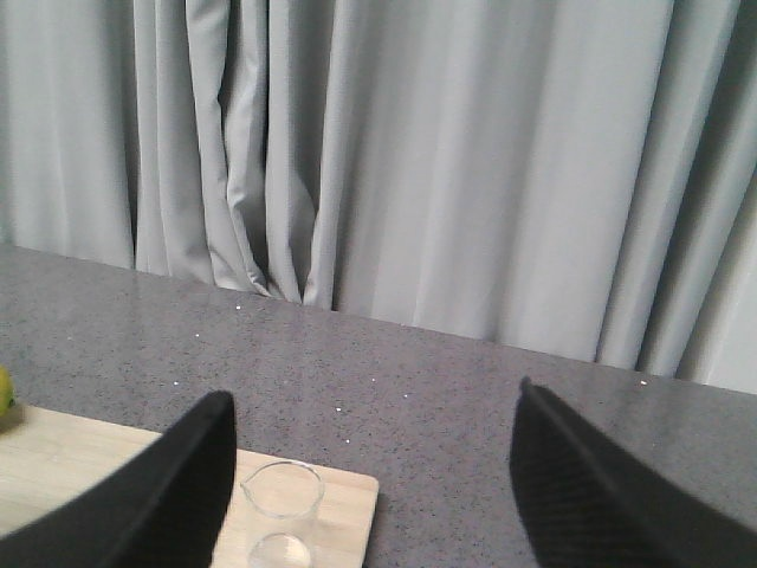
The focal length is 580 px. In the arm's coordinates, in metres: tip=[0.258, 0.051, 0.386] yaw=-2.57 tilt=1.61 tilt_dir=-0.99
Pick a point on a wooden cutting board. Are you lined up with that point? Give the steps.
Wooden cutting board: pixel (56, 454)
Where the gripper would land, going straight down: below the image
Gap right in the image: about -0.229 m
Gap up in the image: about 0.274 m
Image right, in the arm's axes = (cos(yaw), sin(yaw)) = (cos(-2.57), sin(-2.57)) = (-0.841, -0.541)
Image up, in the arm's axes = (-sin(yaw), cos(yaw)) = (0.541, -0.841)
Move = gap right * image right + gap up * image up = -0.229 * (-0.841, -0.541) + 0.274 * (0.541, -0.841) = (0.341, -0.107) m
New position = tip + move = (0.258, 0.051) + (0.341, -0.107) = (0.599, -0.056) m
Length of the move = sqrt(0.341^2 + (-0.107)^2) = 0.357 m
Lined up (within 0.02 m)? 0.357 >= 0.02, so no
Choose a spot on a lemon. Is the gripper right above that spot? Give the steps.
Lemon: pixel (6, 387)
Where the gripper would land, going straight down: below the image
Gap right in the image: about -0.278 m
Gap up in the image: about 0.302 m
Image right, in the arm's axes = (cos(yaw), sin(yaw)) = (cos(-2.57), sin(-2.57)) = (-0.841, -0.541)
Image up, in the arm's axes = (-sin(yaw), cos(yaw)) = (0.541, -0.841)
Move = gap right * image right + gap up * image up = -0.278 * (-0.841, -0.541) + 0.302 * (0.541, -0.841) = (0.397, -0.104) m
New position = tip + move = (0.258, 0.051) + (0.397, -0.104) = (0.655, -0.053) m
Length of the move = sqrt(0.397^2 + (-0.104)^2) = 0.410 m
Lined up (within 0.02 m)? 0.410 >= 0.02, so no
